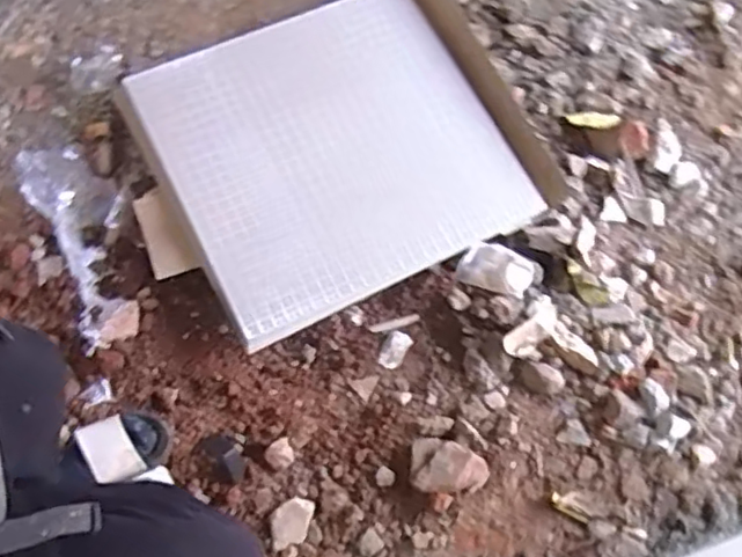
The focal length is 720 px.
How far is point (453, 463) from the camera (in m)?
1.212
